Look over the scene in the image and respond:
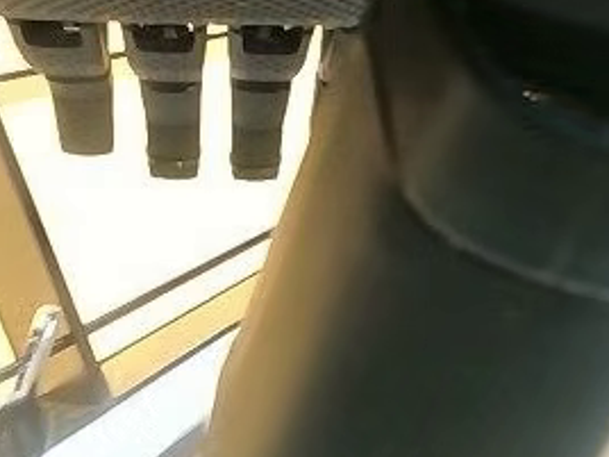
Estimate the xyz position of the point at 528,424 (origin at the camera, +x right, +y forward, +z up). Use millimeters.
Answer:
(21, 67, -18)

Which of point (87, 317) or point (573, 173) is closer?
point (573, 173)

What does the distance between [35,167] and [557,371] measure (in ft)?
1.95

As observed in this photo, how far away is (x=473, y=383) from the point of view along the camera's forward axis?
6.5cm

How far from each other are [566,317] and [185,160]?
12.8 cm

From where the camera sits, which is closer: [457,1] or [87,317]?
[457,1]

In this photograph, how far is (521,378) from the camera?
0.211ft

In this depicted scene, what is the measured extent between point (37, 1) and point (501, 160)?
5.4 cm

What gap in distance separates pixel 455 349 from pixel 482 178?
16 mm

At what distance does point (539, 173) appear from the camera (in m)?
0.06

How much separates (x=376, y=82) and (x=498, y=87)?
11mm

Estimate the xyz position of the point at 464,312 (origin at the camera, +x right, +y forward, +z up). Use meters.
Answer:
(0.014, 0.062, -0.007)

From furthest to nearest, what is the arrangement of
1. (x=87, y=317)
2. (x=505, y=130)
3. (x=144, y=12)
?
(x=87, y=317)
(x=144, y=12)
(x=505, y=130)

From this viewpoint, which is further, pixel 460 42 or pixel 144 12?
pixel 144 12

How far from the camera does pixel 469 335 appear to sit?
0.06 metres

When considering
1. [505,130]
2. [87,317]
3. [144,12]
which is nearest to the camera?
[505,130]

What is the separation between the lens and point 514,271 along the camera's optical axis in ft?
0.20

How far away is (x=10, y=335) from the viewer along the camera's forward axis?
590 millimetres

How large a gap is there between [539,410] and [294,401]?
0.076 ft

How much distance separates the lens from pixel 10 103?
0.58 meters

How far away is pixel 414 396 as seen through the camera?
66 mm

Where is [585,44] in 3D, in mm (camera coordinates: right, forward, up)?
(22, 57, 15)

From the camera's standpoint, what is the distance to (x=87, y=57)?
12.3 cm
